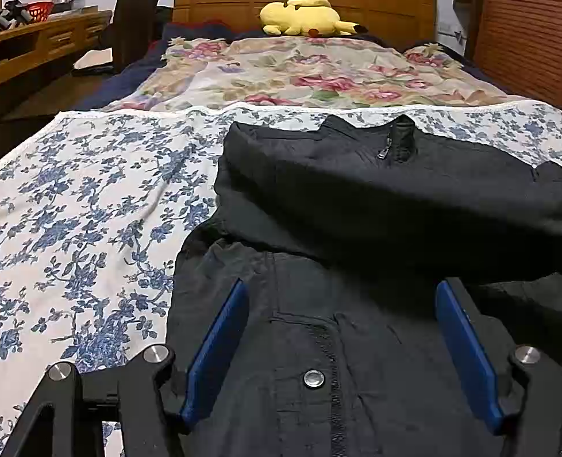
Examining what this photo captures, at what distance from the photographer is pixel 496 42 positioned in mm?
1213

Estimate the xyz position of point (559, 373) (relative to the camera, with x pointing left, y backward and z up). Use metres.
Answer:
(-0.062, -0.058, -0.036)

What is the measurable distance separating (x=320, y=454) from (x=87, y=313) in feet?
0.681

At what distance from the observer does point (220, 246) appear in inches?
12.43

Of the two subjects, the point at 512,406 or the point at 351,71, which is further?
the point at 351,71

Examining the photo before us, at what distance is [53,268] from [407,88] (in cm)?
98.1

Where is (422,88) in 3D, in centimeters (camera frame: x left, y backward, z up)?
(-40.9, -92.9, 41.3)

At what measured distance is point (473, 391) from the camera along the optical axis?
70 mm

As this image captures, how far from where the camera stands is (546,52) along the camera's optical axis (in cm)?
90.8

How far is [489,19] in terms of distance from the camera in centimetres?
122.7

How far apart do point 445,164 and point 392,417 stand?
1.353ft

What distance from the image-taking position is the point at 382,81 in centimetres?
101.0

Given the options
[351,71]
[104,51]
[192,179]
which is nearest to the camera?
[192,179]

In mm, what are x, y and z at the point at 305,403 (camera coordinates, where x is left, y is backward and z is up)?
(-11, -192, -104)

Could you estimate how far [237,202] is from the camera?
35.4cm

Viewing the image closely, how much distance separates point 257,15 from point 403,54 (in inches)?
29.51

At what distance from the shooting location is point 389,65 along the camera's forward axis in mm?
1248

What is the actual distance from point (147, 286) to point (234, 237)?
3.58 inches

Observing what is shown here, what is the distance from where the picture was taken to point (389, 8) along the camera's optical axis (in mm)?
1559

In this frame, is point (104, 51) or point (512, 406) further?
point (104, 51)

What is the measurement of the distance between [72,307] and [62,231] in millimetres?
125

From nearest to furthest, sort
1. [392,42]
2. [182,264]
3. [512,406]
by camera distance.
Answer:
[512,406]
[182,264]
[392,42]

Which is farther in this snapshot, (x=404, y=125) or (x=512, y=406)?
(x=404, y=125)
